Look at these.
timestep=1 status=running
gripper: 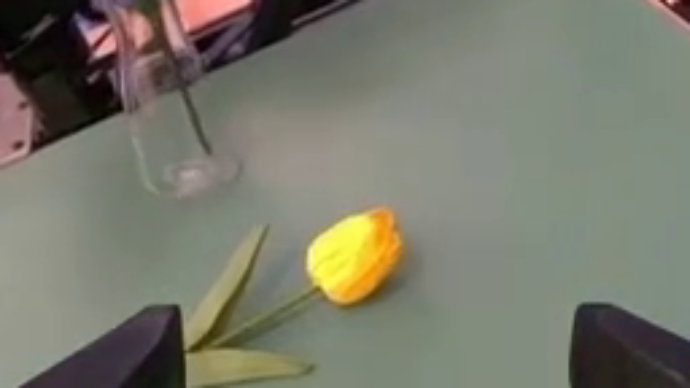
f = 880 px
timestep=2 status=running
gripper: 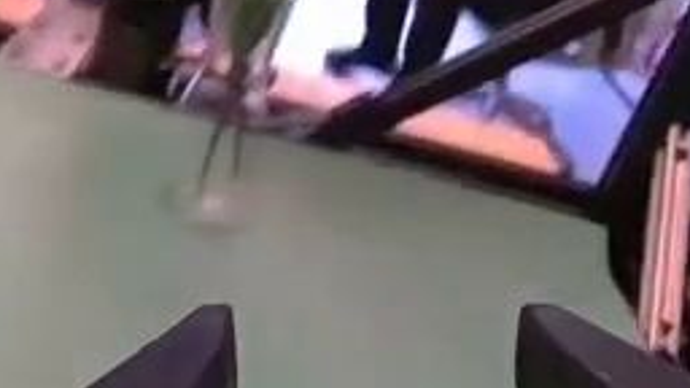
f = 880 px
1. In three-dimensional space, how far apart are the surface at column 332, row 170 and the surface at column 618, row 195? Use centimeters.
20.5
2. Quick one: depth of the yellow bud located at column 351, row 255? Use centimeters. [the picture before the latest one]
39.6
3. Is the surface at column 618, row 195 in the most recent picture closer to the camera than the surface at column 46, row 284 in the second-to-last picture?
No.
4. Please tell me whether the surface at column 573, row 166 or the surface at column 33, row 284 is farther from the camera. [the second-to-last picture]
surface at column 33, row 284
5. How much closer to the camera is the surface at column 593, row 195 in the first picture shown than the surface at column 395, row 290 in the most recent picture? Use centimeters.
8.8
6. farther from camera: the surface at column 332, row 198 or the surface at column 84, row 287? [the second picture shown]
surface at column 332, row 198
